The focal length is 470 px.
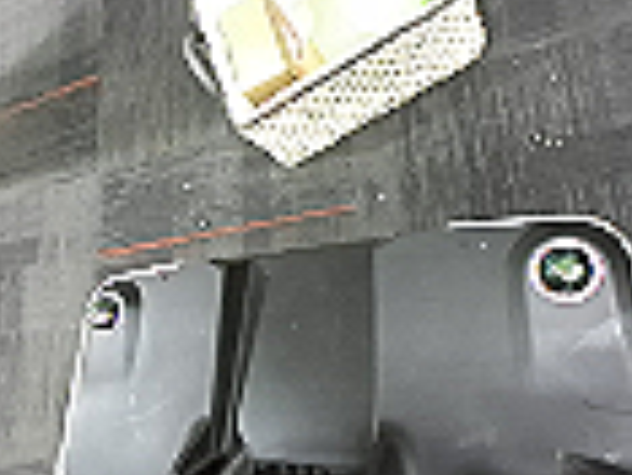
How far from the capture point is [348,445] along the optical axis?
476 mm

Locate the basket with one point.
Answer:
(332,62)

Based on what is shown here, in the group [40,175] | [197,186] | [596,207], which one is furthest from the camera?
[40,175]

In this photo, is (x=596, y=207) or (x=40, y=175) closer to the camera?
(x=596, y=207)

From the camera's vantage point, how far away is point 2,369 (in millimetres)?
1123

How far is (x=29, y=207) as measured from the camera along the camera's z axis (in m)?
1.190

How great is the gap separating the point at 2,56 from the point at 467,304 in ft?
5.003

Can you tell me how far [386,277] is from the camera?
0.466 meters

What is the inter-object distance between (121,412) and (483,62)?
0.731 meters

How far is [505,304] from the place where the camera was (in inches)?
15.99

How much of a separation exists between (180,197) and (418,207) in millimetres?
499

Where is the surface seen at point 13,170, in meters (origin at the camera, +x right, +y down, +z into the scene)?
(-0.795, -0.178, 1.250)

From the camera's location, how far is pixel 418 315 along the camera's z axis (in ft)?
1.444

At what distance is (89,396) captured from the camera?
60.9 cm

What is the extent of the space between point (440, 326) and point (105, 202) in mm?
890

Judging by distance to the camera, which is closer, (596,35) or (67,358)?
(596,35)

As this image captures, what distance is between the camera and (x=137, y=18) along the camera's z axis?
44.95 inches

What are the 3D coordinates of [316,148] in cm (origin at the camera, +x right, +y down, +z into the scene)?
(0.1, -15.8, 83.9)
